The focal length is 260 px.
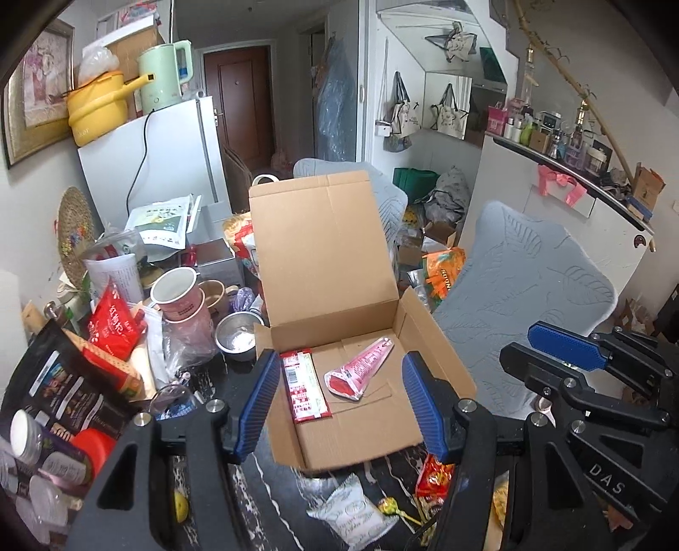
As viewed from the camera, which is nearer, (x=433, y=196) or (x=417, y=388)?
(x=417, y=388)

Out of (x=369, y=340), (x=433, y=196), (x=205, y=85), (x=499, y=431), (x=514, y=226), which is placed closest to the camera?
(x=499, y=431)

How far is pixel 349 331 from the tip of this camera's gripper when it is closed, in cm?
35.1

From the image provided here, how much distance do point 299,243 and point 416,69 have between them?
6.643ft

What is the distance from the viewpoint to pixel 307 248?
430 millimetres

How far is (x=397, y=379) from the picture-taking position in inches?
16.95

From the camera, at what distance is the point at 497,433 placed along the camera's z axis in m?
0.063

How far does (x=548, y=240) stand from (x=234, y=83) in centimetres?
370.3

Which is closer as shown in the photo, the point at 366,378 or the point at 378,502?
the point at 378,502

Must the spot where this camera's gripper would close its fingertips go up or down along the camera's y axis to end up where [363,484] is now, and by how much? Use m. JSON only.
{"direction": "down", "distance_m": 0.255}

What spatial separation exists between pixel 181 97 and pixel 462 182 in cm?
187.1

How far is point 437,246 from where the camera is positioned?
5.178 ft

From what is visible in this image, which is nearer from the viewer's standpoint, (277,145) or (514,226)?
(514,226)

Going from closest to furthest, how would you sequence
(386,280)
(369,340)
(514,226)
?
(386,280)
(369,340)
(514,226)

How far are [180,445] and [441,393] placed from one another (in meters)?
0.093

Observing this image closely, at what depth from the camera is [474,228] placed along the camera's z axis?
1566mm

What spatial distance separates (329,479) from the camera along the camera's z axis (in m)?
0.308

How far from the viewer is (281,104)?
2.682m

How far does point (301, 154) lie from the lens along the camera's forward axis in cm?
279.9

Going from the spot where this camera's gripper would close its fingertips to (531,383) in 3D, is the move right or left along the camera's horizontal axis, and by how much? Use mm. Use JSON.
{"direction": "right", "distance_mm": 98}

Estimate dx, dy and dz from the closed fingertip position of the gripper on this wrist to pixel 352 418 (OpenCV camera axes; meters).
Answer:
(0.022, 0.175, 0.248)

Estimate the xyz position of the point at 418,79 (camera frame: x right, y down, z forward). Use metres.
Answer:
(0.634, -1.636, 1.505)

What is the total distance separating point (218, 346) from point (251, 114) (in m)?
3.585

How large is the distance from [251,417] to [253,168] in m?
3.881

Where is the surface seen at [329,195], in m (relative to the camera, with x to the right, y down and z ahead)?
(-0.015, -0.164, 0.448)

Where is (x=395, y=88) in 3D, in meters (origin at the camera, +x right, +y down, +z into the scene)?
(0.423, -1.461, 1.480)

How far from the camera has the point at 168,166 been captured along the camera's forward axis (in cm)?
66.0
